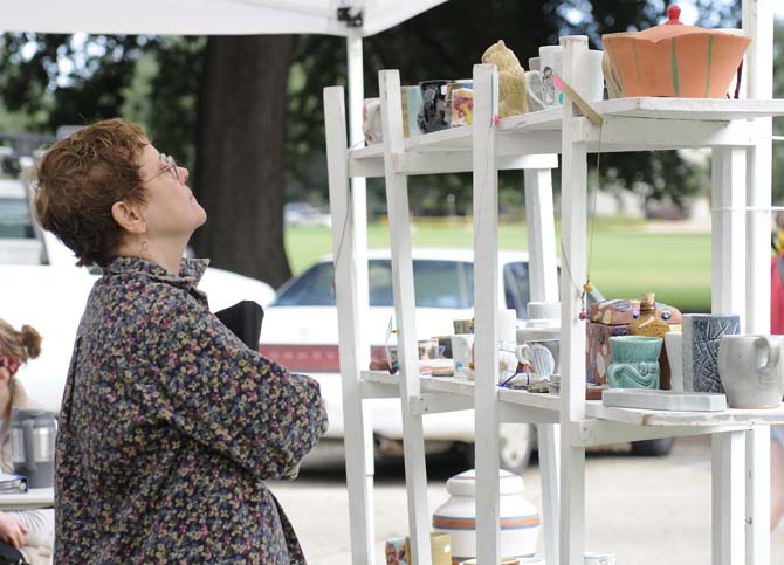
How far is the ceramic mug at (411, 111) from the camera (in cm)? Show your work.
Edges: (410, 85), (413, 135)
Actual size ≈ 14.2 cm
Apparent size = √((413 - 410)² + (135 - 85)²) = 50 px
Focal length ≈ 2490 px
Depth = focal length · actual size / apparent size = 2490 · 14.2 / 50 = 707.2 cm
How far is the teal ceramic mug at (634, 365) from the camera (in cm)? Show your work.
Edges: (606, 369), (660, 369)
Actual size ≈ 12.0 cm
Apparent size = 660 - 606 = 54 px
Depth = focal length · actual size / apparent size = 2490 · 12.0 / 54 = 553.3 cm
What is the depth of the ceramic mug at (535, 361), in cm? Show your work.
Edges: (518, 360), (555, 360)
Actual size ≈ 9.2 cm
Apparent size = 555 - 518 = 37 px
Depth = focal length · actual size / apparent size = 2490 · 9.2 / 37 = 619.1 cm
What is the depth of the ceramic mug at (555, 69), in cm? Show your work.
Edges: (550, 45), (553, 105)
Actual size ≈ 13.9 cm
Apparent size = √((553 - 550)² + (105 - 45)²) = 60 px
Depth = focal length · actual size / apparent size = 2490 · 13.9 / 60 = 576.9 cm
